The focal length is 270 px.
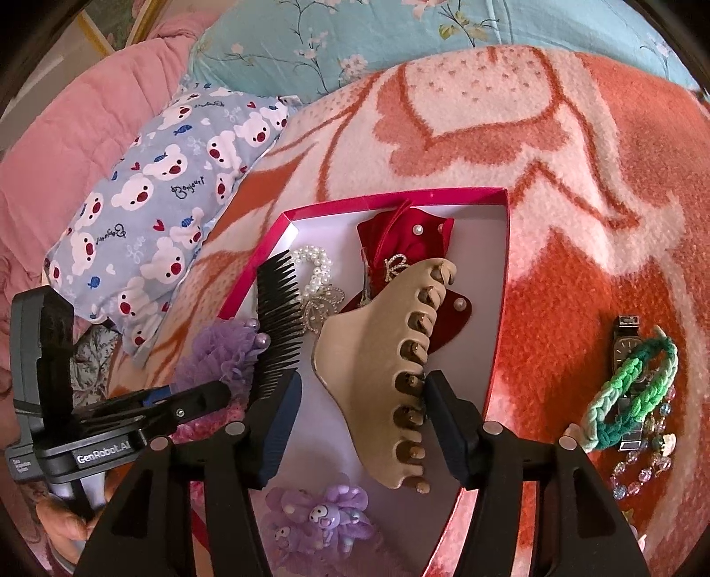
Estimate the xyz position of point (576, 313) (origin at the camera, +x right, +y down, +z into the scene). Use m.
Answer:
(0.126, 0.005, 0.123)

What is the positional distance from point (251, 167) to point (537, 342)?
0.51m

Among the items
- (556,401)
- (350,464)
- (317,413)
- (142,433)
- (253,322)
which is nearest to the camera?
(142,433)

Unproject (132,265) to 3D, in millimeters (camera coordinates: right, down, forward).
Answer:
(-331, -57, 292)

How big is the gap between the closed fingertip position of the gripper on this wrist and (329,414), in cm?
4.2

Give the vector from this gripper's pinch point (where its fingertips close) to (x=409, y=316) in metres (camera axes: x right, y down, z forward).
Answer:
(0.022, -0.031, -0.001)

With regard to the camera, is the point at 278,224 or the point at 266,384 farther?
the point at 278,224

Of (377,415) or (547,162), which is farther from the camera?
(547,162)

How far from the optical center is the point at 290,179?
1.125 feet

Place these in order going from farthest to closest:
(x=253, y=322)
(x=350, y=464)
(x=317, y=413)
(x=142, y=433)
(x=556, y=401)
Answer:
(x=253, y=322) → (x=317, y=413) → (x=350, y=464) → (x=556, y=401) → (x=142, y=433)

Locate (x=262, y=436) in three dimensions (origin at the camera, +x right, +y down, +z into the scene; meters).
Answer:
(-0.030, 0.040, 0.074)

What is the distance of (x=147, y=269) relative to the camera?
0.31 meters

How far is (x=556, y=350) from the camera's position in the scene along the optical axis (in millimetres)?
119

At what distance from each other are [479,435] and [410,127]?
0.31 metres

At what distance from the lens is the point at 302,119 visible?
0.40 m

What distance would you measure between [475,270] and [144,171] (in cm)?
46.4

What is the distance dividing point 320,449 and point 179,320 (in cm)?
28.2

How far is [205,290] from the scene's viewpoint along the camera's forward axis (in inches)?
12.18

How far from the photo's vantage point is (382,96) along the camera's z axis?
304mm

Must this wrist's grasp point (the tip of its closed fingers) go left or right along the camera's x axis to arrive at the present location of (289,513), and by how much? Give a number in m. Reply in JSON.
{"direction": "left", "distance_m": 0.035}

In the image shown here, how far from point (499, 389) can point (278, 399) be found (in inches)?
4.19

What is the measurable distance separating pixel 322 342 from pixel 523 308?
11.3cm

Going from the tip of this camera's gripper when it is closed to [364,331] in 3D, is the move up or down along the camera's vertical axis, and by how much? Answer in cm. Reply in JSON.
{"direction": "up", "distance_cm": 2.4}

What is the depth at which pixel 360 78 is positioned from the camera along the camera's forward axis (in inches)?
12.93

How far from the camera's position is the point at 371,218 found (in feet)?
0.71

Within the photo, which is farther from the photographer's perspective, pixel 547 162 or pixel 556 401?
pixel 547 162

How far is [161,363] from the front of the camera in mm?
281
